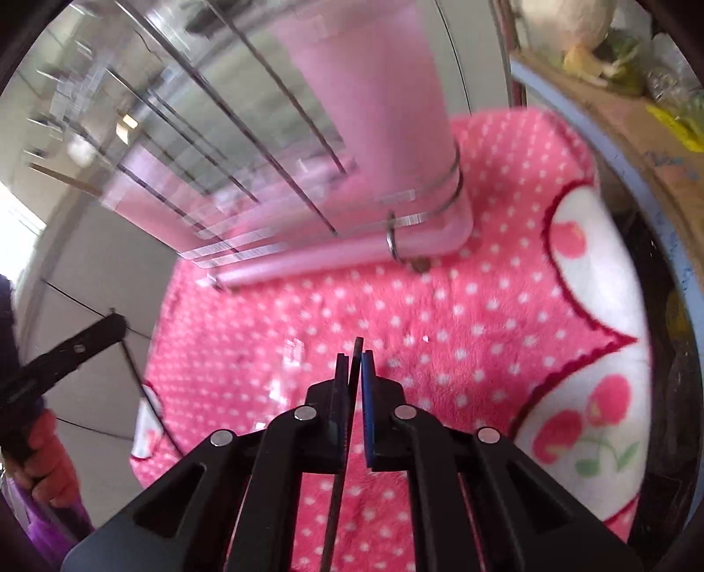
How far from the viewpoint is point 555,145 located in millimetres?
159

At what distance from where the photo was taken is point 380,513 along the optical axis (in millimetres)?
123

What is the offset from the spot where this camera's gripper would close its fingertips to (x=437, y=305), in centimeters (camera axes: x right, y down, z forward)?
(5.3, -2.7, 4.0)

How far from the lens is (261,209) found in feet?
0.802

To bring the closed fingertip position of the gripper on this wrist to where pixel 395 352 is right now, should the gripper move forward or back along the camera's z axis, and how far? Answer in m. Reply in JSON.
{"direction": "forward", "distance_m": 0.038}

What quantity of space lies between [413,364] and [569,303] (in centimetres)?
10.7

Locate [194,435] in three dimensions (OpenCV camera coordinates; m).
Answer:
(-0.158, 0.144, 0.207)

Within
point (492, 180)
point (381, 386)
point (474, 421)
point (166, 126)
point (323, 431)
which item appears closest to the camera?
point (323, 431)

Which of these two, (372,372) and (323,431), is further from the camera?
(372,372)

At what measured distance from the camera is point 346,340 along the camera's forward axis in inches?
7.34

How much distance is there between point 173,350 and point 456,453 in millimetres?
325

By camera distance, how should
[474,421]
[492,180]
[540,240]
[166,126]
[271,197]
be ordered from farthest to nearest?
[166,126] → [271,197] → [492,180] → [540,240] → [474,421]

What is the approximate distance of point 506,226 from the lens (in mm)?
168

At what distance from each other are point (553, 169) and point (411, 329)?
17.3cm

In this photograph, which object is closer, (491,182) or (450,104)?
(491,182)

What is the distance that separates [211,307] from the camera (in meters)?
0.273

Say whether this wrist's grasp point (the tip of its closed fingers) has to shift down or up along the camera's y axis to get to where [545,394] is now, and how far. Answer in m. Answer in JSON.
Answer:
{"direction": "down", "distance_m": 0.021}

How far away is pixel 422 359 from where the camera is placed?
0.158 metres

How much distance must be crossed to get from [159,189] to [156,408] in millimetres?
253

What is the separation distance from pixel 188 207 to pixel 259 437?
213 mm

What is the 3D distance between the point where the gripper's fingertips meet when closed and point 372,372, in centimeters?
2.8

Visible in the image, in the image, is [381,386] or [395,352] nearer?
[381,386]

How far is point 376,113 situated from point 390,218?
0.244ft

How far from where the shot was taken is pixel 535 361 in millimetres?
124

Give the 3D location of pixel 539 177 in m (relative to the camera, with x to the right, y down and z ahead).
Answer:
(0.147, -0.089, 0.164)

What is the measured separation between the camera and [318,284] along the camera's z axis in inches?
8.62

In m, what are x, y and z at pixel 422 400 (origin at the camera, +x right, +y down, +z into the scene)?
(0.040, 0.064, 0.146)
